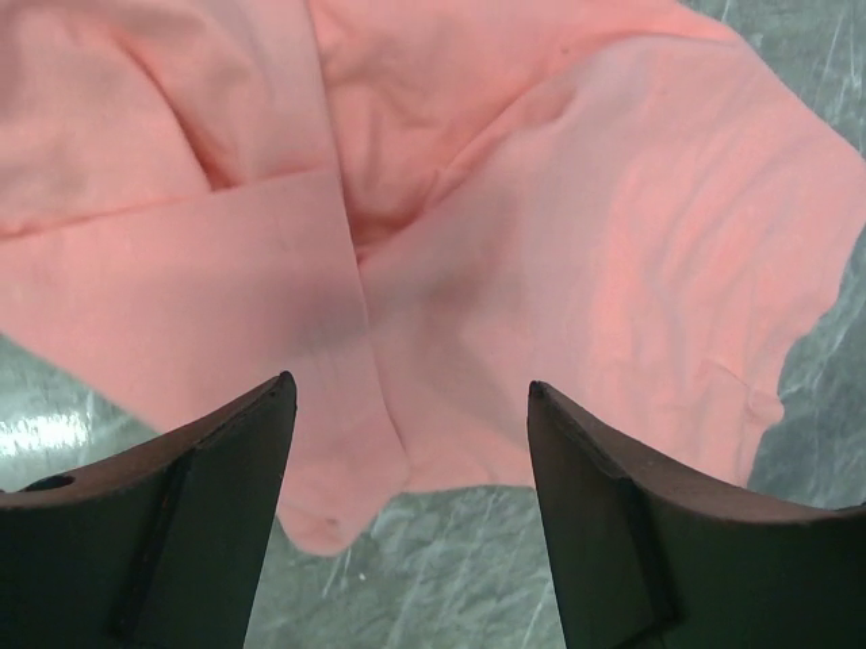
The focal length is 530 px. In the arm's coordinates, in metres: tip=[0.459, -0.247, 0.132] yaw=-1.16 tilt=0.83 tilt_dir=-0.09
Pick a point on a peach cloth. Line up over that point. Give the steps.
Peach cloth: at (428, 206)
Where the gripper would land: (309, 328)
Offset right in the picture ≈ 0.057 m
Offset up in the picture ≈ 0.057 m
Picture right, in the arm's axes = (cos(yaw), sin(yaw)) = (cos(-1.16), sin(-1.16)) = (0.399, -0.917)
Picture up, in the arm's axes = (-sin(yaw), cos(yaw)) = (0.917, 0.399)
Move = offset right × picture right + offset up × picture up = 0.057 × (0.399, -0.917) + 0.057 × (0.917, 0.399) = (0.075, -0.030) m
Goal = tip + move = (0.459, -0.247) + (0.075, -0.030) = (0.534, -0.277) m
Length of the move = √(0.075² + (-0.030)²) = 0.081 m
Already lined up (within 0.02 m)? 0.081 ≥ 0.02, so no
